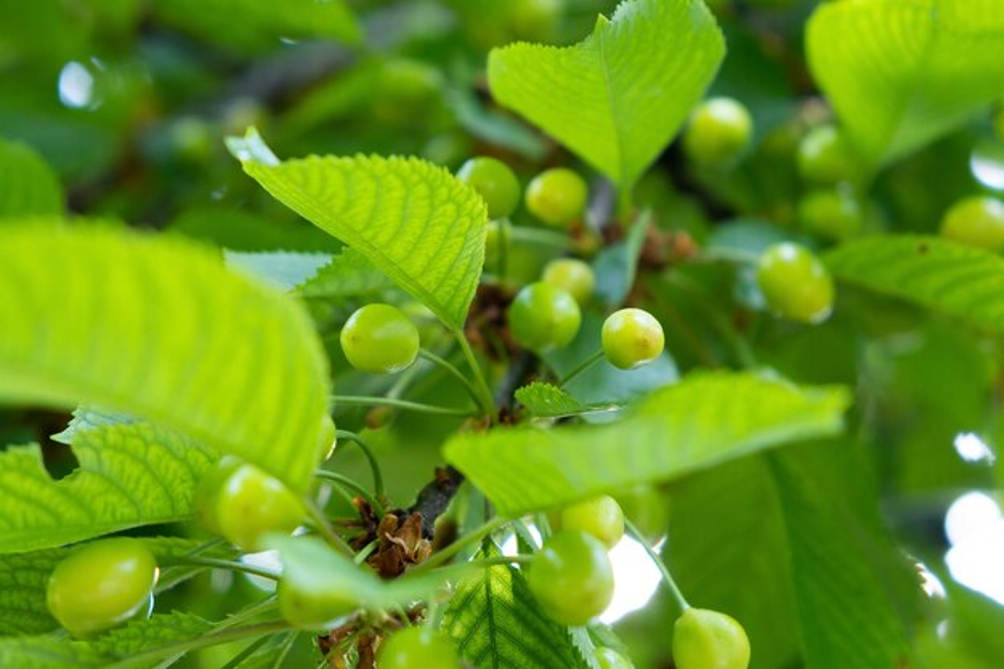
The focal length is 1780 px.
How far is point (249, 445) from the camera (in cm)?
21.6
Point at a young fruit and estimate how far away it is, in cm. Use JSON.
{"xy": [101, 586], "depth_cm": 24.4}
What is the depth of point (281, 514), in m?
0.234
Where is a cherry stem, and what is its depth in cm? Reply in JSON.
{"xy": [400, 405], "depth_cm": 28.7}
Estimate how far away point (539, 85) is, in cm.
30.4
